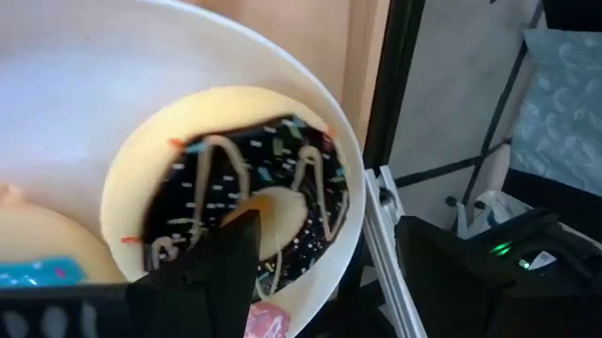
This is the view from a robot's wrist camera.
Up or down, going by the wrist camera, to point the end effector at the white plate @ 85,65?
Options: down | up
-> up
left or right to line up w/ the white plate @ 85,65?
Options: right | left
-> left
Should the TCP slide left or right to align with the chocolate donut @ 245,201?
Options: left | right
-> left
